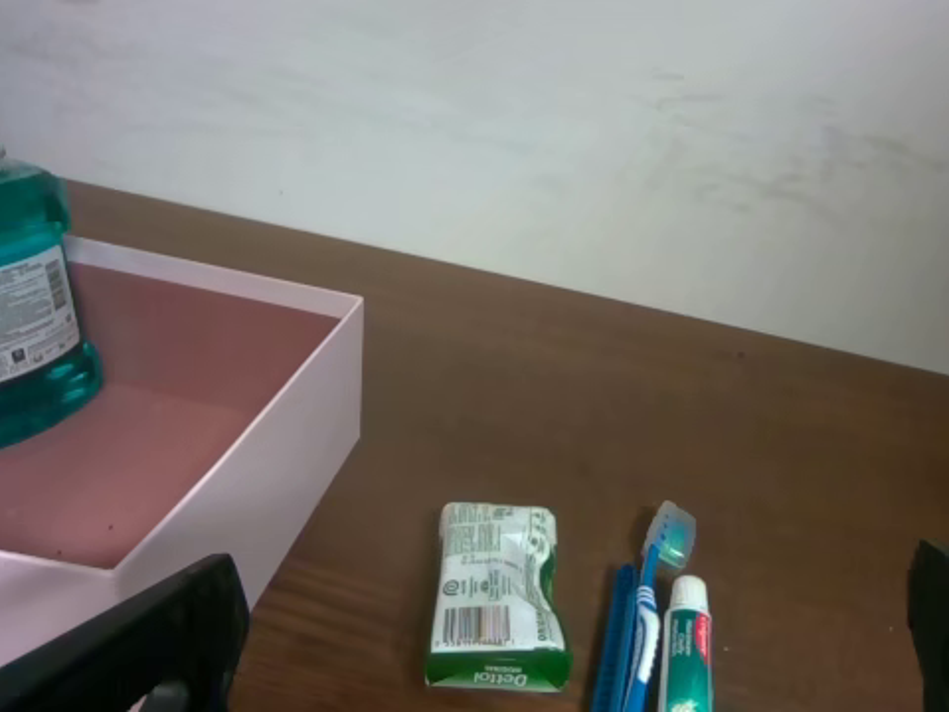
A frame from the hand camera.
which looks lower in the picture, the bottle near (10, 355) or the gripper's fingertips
The gripper's fingertips are lower in the picture.
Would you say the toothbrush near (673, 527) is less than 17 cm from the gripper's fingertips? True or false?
false
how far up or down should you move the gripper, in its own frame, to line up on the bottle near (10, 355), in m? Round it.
The gripper's vertical error to the bottle near (10, 355), expressed in its own frame, is 0.06 m down.
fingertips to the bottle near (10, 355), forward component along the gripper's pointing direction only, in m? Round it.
Around 0.21 m forward.
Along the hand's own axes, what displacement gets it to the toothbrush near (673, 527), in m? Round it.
The hand-frame displacement from the fingertips to the toothbrush near (673, 527) is 0.06 m right, 0.16 m down and 0.20 m forward.
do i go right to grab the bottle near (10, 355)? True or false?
false
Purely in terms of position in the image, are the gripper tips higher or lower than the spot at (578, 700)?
In the image, the gripper tips appear higher than the spot at (578, 700).
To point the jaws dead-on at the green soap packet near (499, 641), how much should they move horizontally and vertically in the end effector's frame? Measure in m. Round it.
The gripper should go 0.02 m left and 0.13 m down.
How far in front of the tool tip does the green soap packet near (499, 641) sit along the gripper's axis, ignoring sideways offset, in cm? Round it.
Approximately 10 cm.
